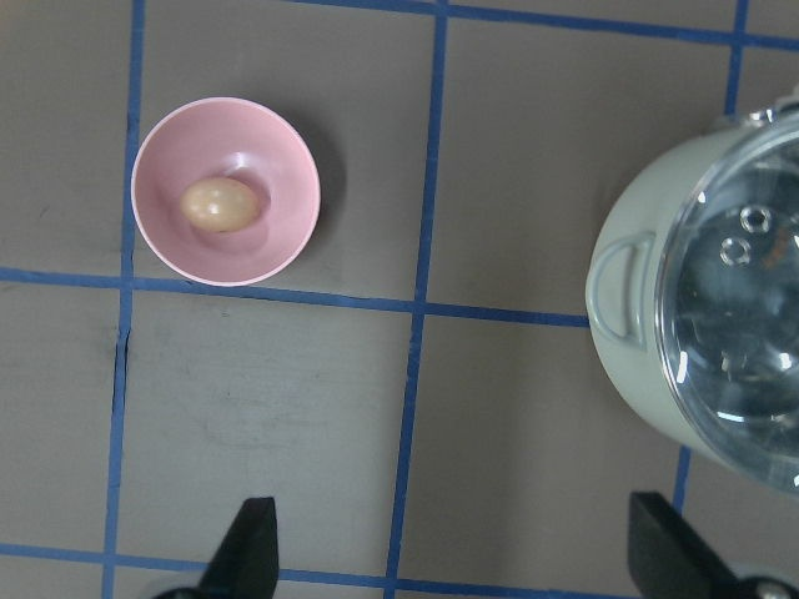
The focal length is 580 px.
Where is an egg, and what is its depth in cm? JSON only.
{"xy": [217, 205], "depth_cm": 43.4}
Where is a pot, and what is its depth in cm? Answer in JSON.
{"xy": [694, 199], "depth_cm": 34.4}
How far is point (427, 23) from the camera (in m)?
0.46
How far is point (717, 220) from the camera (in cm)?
39.6
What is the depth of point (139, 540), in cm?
48.9
